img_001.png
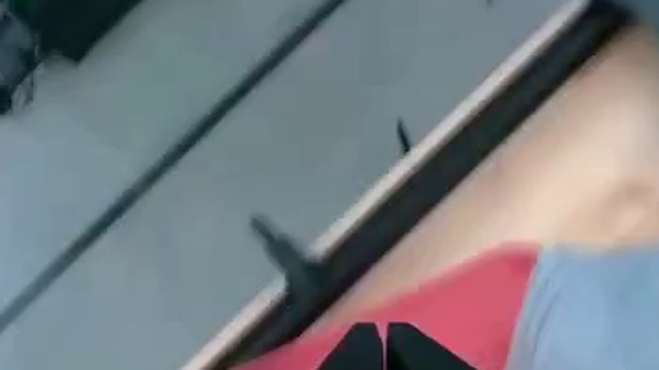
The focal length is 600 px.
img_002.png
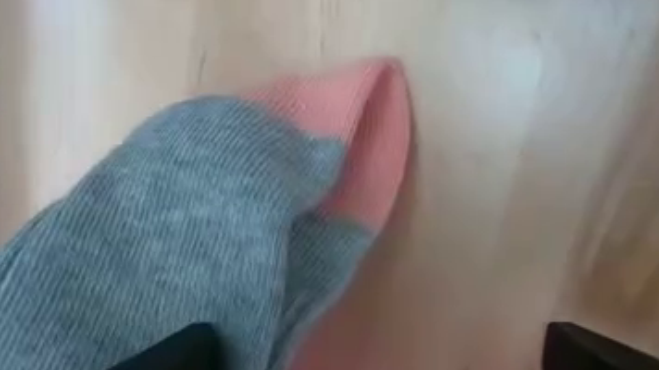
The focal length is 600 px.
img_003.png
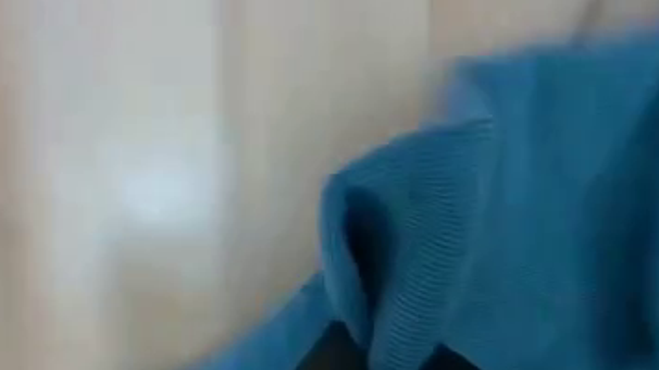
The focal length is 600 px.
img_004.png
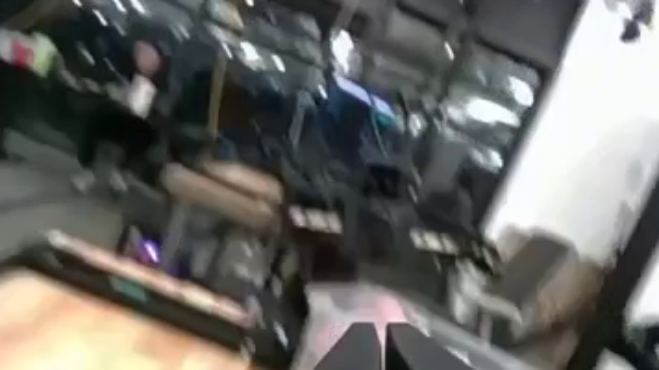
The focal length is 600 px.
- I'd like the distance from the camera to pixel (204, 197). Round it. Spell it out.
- seven feet
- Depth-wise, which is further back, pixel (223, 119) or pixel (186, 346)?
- pixel (223, 119)
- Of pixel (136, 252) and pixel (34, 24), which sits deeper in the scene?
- pixel (34, 24)
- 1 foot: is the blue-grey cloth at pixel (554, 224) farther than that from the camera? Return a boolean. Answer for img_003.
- false
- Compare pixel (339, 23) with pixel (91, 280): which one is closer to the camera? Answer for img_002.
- pixel (91, 280)
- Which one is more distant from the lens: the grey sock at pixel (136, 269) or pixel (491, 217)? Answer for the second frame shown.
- pixel (491, 217)
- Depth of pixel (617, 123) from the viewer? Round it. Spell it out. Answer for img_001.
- one foot
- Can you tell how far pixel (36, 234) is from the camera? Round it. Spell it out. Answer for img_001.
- seven feet
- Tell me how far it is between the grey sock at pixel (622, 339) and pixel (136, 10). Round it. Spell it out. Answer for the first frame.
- nine feet
